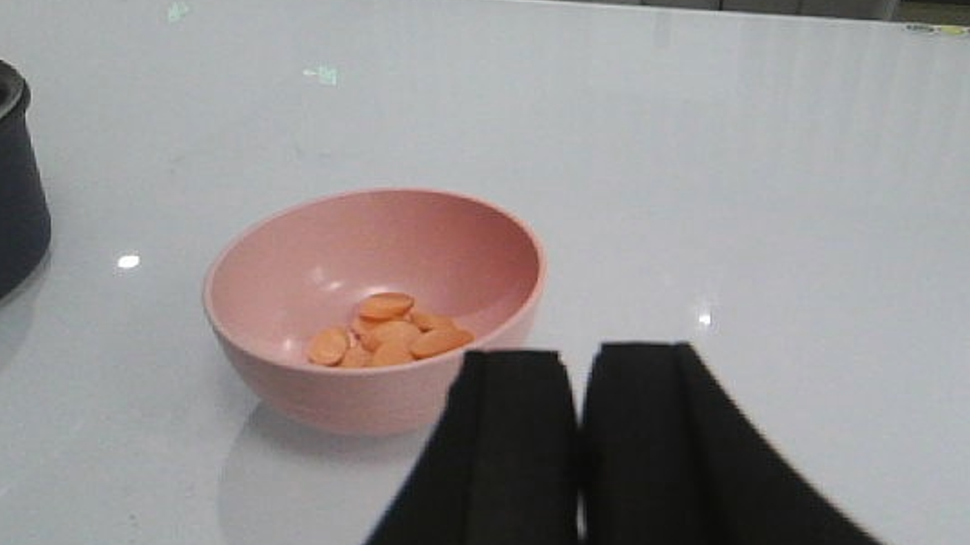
Q1. What's the straight distance from the pot seen at (15, 218) over to the pink bowl seen at (295, 277) (mm)? No need to be exact.
A1. 145 millimeters.

Q2. width of the pink bowl (mm)? No need to be exact.
A2. 123 millimeters.

